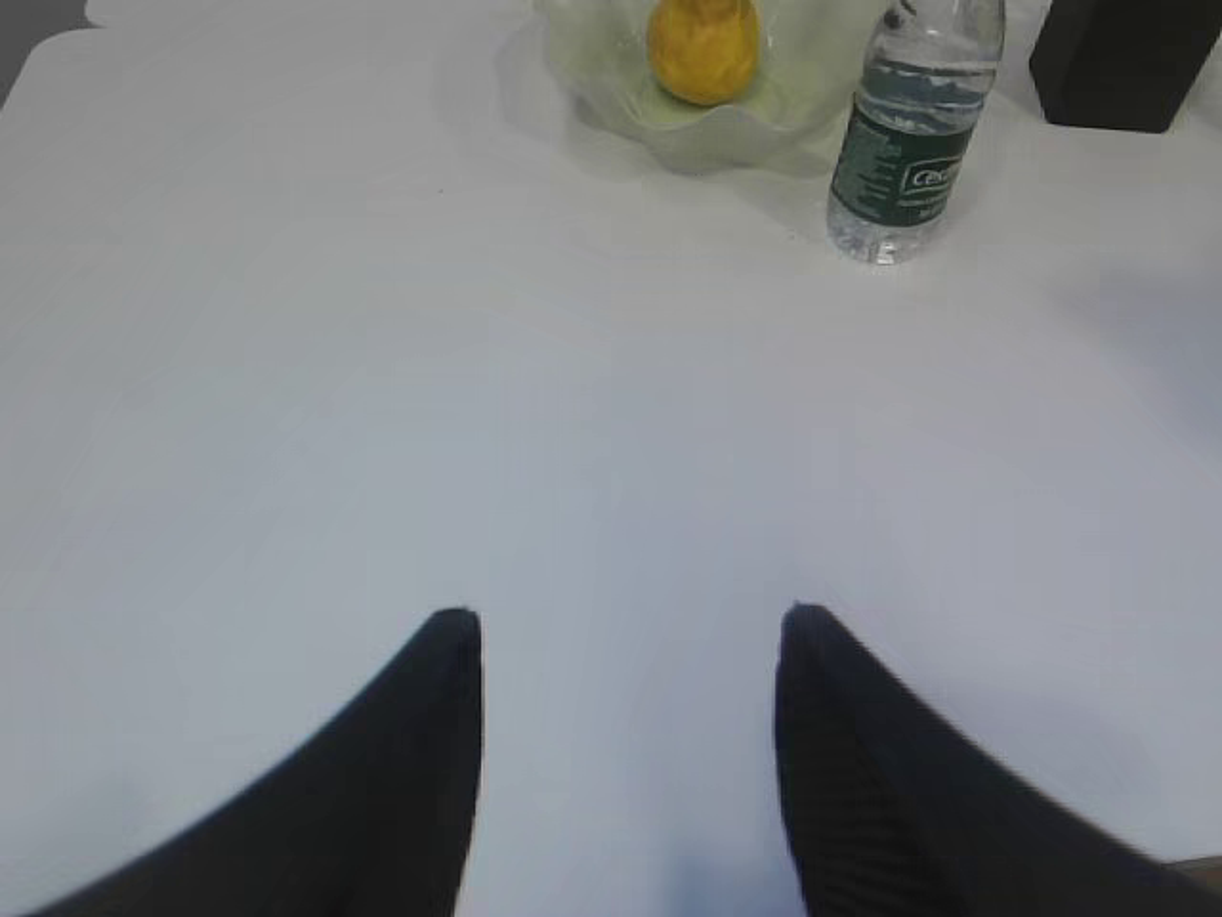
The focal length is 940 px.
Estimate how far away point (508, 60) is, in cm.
61.4
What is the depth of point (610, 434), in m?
0.422
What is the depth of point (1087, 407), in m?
0.440
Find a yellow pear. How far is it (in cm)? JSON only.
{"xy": [701, 39], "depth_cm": 54.3}
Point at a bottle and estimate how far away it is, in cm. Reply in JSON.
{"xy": [936, 48], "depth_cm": 41.1}
